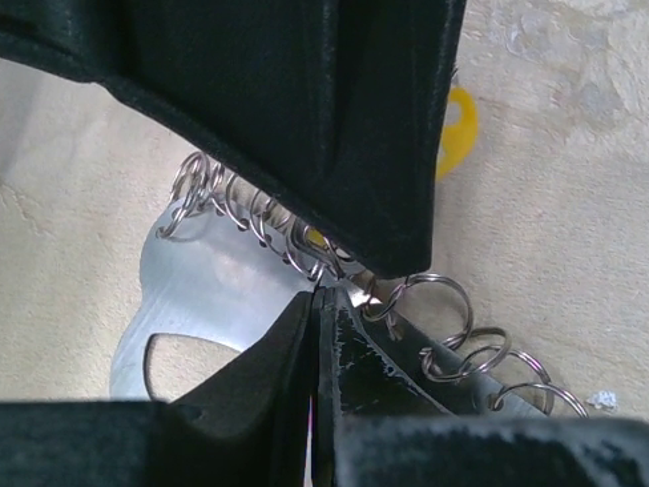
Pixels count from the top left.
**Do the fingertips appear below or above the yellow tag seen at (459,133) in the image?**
Below

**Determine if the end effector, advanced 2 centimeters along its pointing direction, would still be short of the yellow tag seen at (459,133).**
Yes

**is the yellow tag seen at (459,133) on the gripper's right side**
Yes

